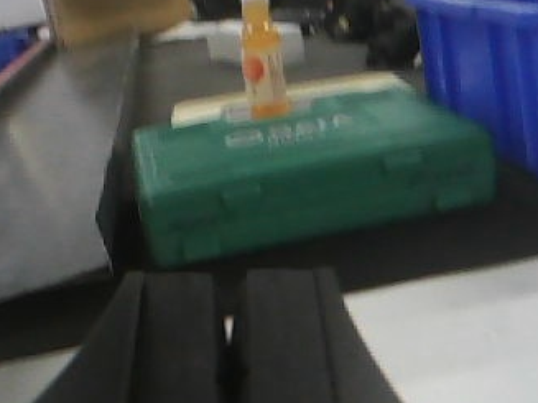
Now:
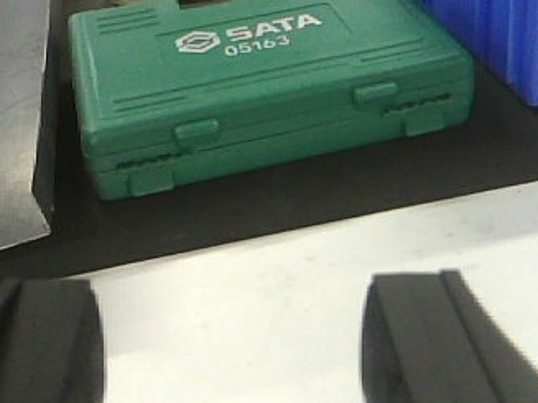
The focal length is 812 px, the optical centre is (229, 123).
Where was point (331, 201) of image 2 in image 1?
[369, 266]
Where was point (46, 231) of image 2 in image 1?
[108, 261]
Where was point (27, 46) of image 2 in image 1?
[94, 168]
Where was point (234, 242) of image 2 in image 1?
hidden
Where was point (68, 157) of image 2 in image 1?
[127, 237]
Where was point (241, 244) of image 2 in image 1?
hidden
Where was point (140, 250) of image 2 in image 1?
hidden
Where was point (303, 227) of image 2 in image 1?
[344, 290]
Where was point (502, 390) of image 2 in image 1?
on the gripper
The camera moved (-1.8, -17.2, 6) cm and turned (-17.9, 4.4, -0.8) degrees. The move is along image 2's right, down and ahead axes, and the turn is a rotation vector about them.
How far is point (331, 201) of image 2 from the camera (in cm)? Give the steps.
Match in image 1: (369, 266)
Lens distortion: small
Corrected for the turn = (369, 266) rotated by (17.9, -4.4, 0.8) degrees = (304, 11)
Disparity in y = 11 - 201 = -190 px
Pixels from centre = 11 - 123 = -112 px
Depth = (focal length * move down - pixels from centre * move ahead) / disparity = (812 * (-17.2) - (-112) * 6) / (-190) = (-13966.4 - (-672)) / (-190) = -13294.4 / (-190) = 70.0 cm
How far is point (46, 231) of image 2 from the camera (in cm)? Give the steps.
Match in image 1: (108, 261)
Lens distortion: small
Corrected for the turn = (108, 261) rotated by (17.9, -4.4, 0.8) degrees = (43, 3)
Disparity in y = 3 - 231 = -228 px
Pixels from centre = 3 - 123 = -120 px
Depth = (focal length * move down - pixels from centre * move ahead) / disparity = (812 * (-17.2) - (-120) * 6) / (-228) = (-13966.4 - (-720)) / (-228) = -13246.4 / (-228) = 58.1 cm
